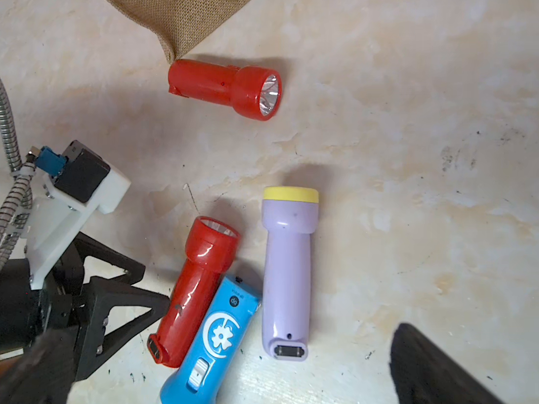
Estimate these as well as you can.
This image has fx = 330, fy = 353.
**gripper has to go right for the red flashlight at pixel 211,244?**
No

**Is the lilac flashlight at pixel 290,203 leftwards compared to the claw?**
No

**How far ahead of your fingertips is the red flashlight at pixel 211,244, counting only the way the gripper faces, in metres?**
Around 0.166 m

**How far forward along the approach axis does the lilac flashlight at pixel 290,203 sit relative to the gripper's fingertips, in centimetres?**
Around 15.6 cm

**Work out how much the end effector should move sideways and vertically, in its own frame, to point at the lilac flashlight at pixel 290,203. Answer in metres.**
Right: 0.044 m, down: 0.056 m

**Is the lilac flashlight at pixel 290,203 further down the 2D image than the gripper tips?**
No

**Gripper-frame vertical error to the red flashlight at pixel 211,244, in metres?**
Down: 0.102 m

